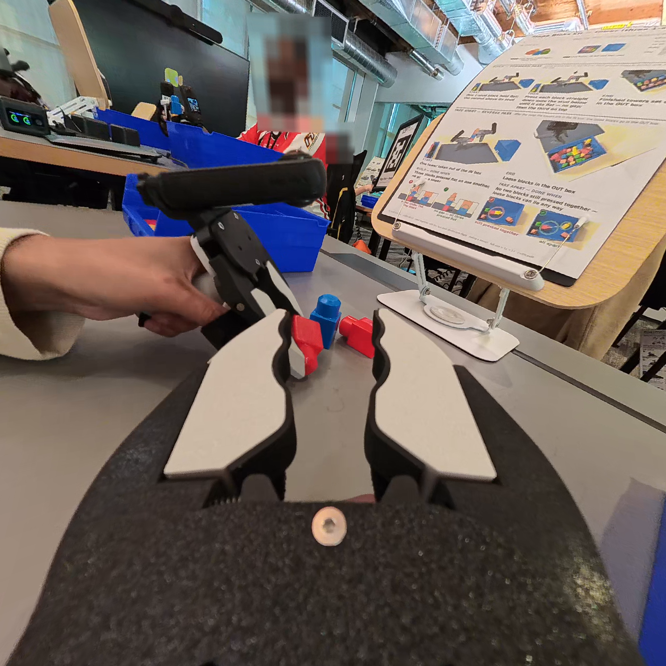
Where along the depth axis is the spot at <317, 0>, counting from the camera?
3.753 m
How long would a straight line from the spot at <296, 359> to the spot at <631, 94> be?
0.510 m
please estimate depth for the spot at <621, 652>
0.040 m
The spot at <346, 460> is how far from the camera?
0.207 m
